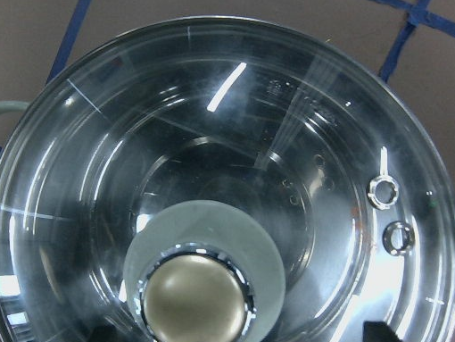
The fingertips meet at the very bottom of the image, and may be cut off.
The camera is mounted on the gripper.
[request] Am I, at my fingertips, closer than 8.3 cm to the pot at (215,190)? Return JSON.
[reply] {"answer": false}
